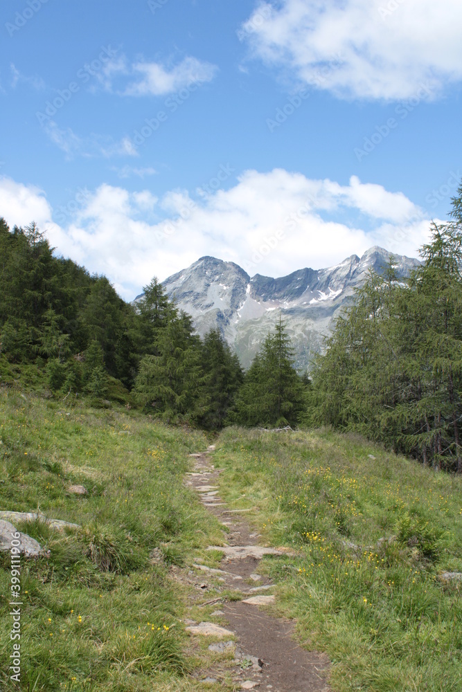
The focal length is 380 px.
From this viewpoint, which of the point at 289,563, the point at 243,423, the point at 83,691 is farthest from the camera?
the point at 243,423

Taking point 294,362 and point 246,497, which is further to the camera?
point 294,362

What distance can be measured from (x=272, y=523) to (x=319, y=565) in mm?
2462

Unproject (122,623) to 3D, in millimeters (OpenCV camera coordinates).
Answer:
(-1150, 2960, 4027)

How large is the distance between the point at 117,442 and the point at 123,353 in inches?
1107

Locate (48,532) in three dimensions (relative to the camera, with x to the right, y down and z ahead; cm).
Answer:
(-236, 241, 489)

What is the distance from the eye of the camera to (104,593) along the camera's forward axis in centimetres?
449

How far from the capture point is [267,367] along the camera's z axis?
1451 inches

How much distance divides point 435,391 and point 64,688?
2034 cm

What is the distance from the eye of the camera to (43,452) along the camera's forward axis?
8453 mm

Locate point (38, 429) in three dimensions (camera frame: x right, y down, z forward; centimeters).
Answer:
(-524, 227, 1030)

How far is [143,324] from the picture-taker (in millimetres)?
39000

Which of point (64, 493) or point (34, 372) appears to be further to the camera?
point (34, 372)

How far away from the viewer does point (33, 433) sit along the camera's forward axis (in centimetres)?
969

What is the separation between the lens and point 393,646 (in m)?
3.97

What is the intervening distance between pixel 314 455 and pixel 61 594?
37.5 ft

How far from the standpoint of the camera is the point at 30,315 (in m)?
30.8

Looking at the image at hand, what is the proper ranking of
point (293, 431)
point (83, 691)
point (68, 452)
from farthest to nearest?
point (293, 431) > point (68, 452) > point (83, 691)

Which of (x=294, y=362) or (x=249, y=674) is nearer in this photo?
(x=249, y=674)

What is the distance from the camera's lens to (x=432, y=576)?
5844 mm

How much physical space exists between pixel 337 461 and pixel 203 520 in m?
6.79

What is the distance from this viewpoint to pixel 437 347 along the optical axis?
18.2 meters

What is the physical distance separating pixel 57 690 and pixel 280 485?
737cm
